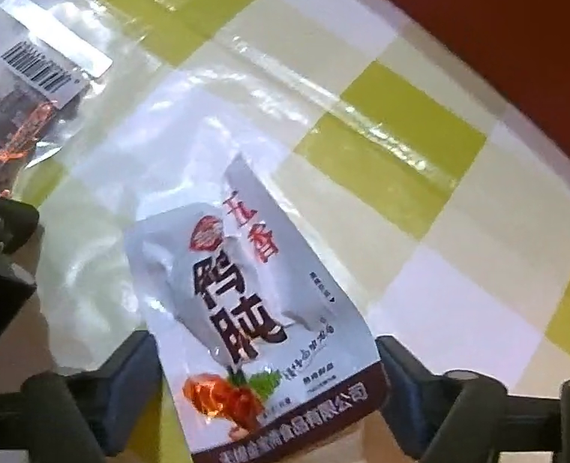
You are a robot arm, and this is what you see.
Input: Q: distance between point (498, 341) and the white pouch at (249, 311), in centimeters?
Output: 8.5
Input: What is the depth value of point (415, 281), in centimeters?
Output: 17.9
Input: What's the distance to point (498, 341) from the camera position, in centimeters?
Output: 17.4
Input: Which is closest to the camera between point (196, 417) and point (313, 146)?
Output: point (196, 417)
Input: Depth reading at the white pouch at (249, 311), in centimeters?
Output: 15.1
